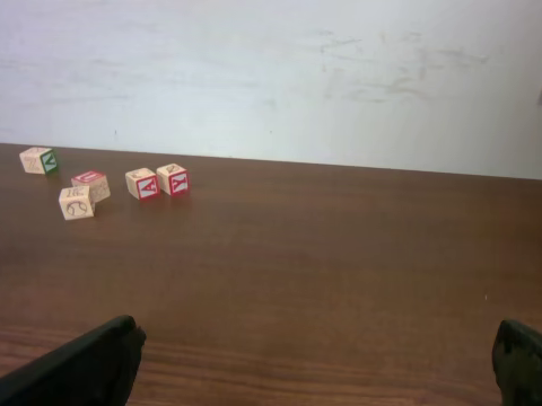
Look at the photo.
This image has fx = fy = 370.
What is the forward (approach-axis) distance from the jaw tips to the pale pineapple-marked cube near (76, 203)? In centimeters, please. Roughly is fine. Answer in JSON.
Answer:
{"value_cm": 32}
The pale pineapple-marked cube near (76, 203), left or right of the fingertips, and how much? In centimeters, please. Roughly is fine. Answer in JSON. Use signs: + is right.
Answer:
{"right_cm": -29}
